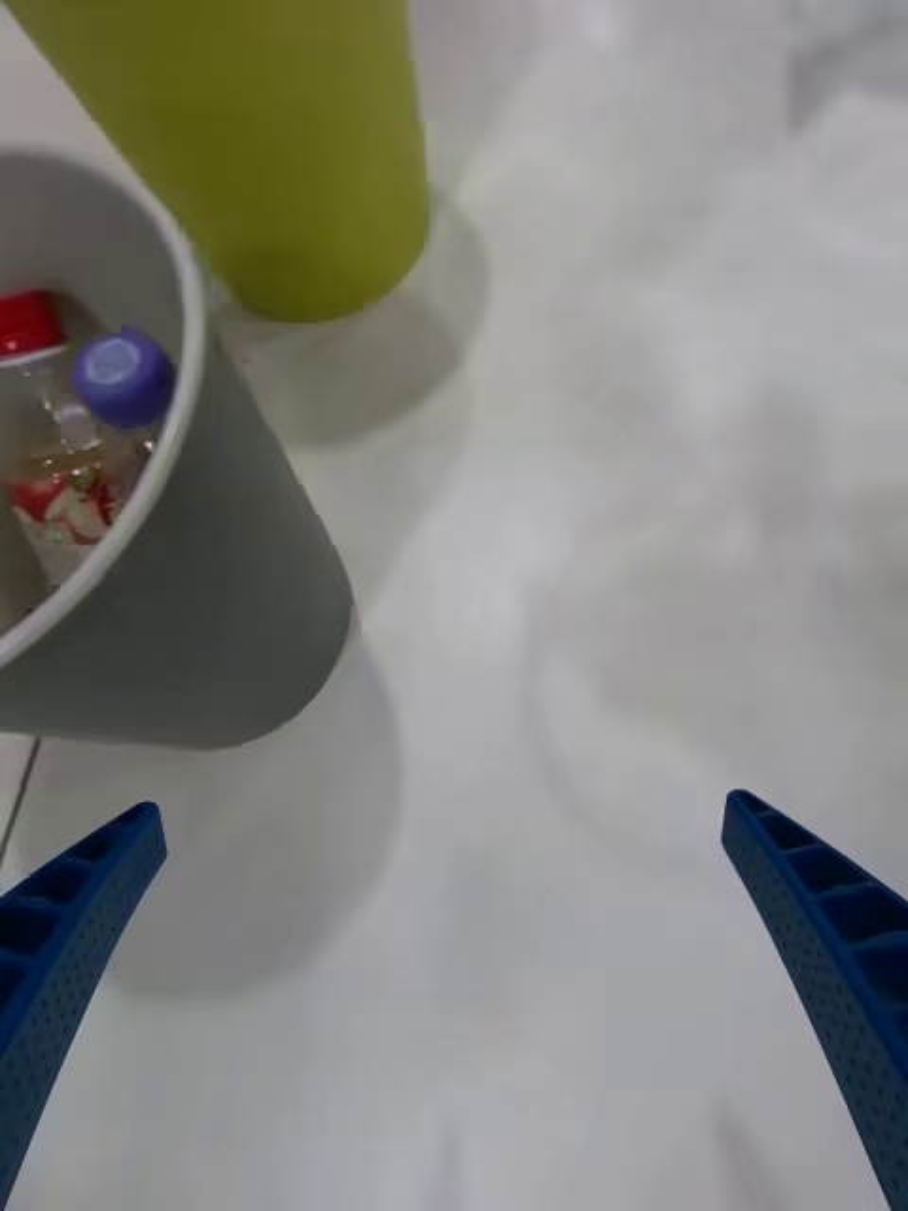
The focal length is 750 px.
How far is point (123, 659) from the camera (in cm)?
23.7
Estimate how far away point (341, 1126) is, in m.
0.345
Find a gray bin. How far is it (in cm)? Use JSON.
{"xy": [210, 608], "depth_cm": 26.0}
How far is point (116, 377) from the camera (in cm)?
24.4
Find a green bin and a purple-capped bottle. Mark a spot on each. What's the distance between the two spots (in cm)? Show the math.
Green bin: at (265, 133), depth ≈ 35.6 cm
Purple-capped bottle: at (127, 375), depth ≈ 24.4 cm
Offset in the image plane ≈ 15.4 cm
Depth offset = 35.6 - 24.4 = 11.2 cm
Distance = √(offset in the image plane² + depth offset²) = √(15.4² + 11.2²) = 19.0 cm
